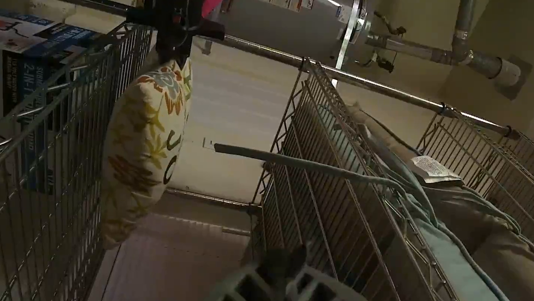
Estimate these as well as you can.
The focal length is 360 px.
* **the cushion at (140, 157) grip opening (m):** 0.10
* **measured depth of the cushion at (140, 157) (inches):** 20
